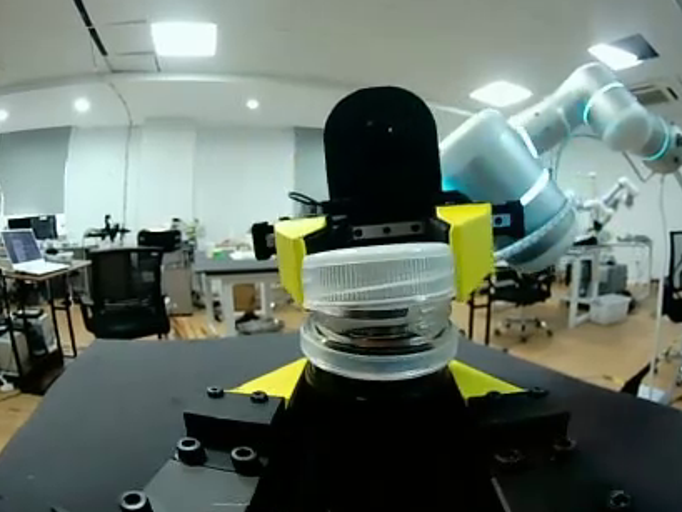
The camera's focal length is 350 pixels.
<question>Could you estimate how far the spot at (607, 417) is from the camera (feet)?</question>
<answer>1.0 feet</answer>
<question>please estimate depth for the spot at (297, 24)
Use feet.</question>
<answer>5.9 feet</answer>
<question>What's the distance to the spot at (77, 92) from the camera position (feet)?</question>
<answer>6.6 feet</answer>
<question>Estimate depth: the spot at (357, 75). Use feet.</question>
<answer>8.4 feet</answer>
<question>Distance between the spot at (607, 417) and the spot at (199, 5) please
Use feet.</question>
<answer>7.4 feet</answer>
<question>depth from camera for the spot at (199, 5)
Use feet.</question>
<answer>4.8 feet</answer>
